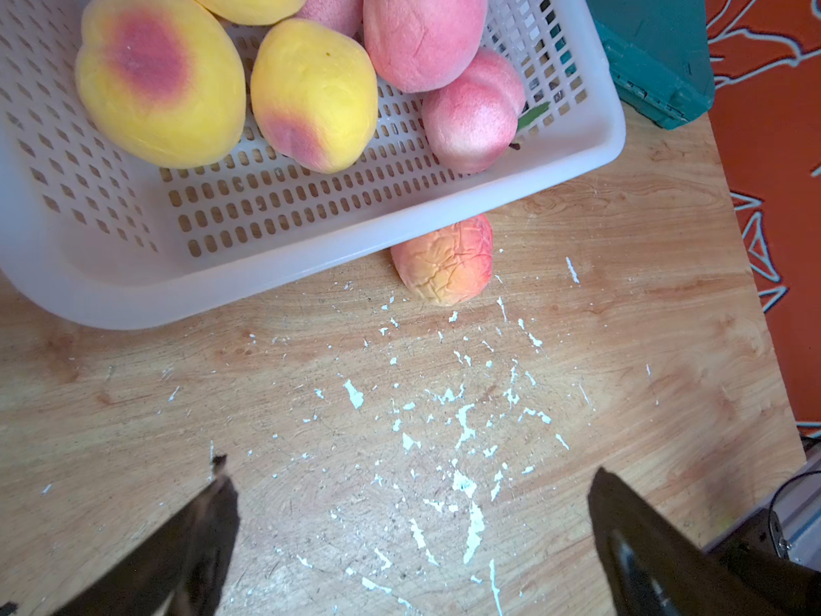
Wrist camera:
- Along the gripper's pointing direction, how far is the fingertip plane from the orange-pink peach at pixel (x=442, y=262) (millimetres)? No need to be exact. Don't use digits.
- one hundred forty-nine millimetres
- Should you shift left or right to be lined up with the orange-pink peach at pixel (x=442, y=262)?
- right
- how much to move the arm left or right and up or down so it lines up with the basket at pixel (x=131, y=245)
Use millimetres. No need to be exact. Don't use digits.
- one hundred thirty-one millimetres to the left / thirty-four millimetres up
